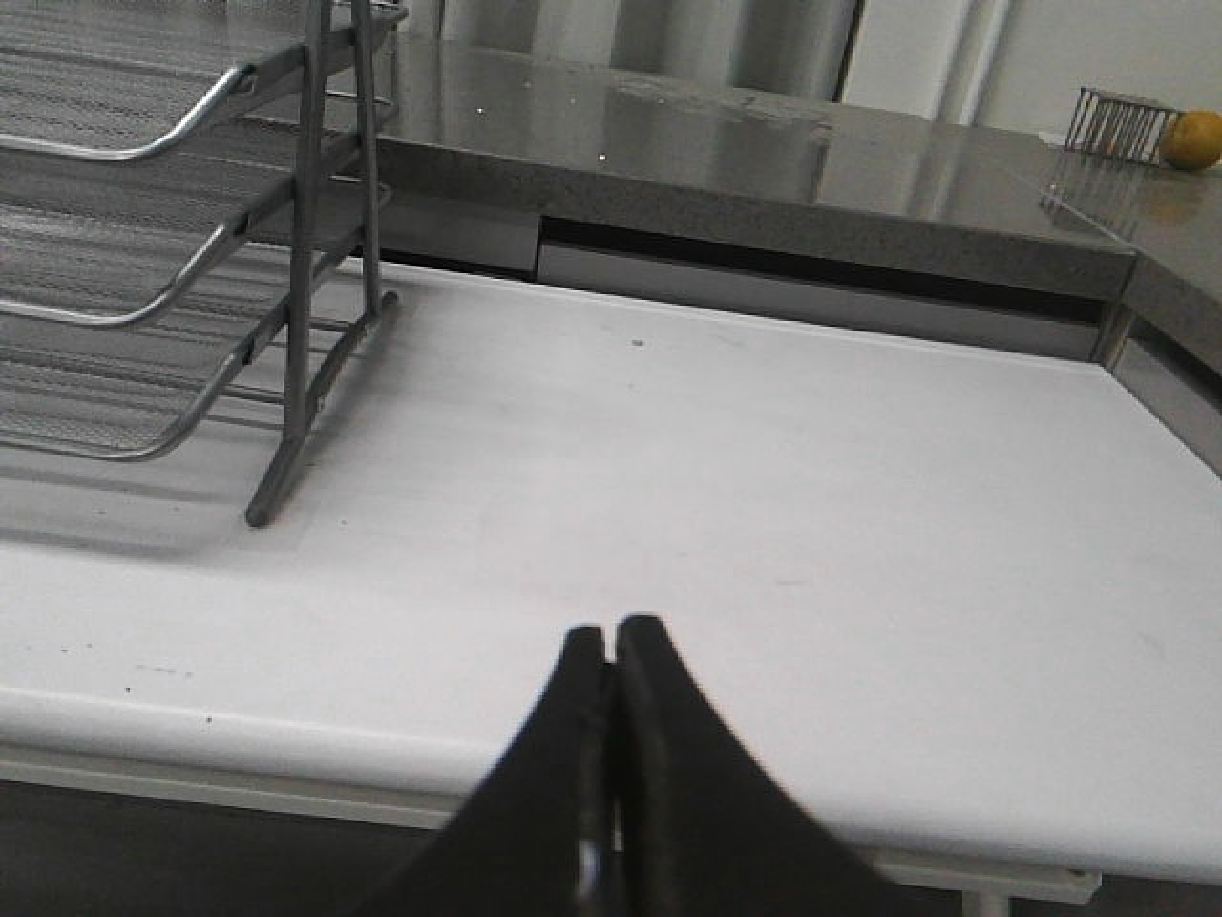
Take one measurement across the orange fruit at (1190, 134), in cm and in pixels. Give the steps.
Real size ~ 6.4 cm
Opposite edges: (1190, 111), (1190, 169)
Apparent size = 169 - 111 = 58 px
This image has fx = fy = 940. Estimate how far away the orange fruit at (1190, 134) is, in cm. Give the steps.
Distance from the camera = focal length * real size / apparent size = 940 * 6.4 / 58 = 103.7 cm
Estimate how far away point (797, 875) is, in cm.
6.3
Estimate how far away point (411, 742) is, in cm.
33.3
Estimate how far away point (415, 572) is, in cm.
41.1
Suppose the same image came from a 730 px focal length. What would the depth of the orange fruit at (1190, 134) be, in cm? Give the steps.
Distance from the camera = focal length * real size / apparent size = 730 * 6.4 / 58 = 80.6 cm
